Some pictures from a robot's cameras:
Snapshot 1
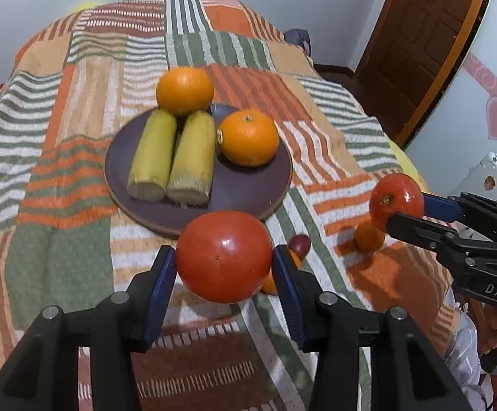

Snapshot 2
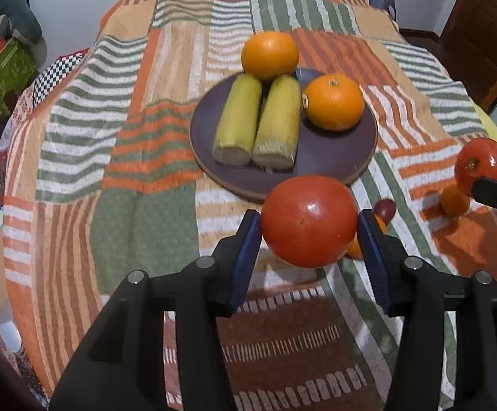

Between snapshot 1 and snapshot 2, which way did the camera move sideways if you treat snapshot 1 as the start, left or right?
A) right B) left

B) left

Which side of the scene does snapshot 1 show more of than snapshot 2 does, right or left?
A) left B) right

B) right

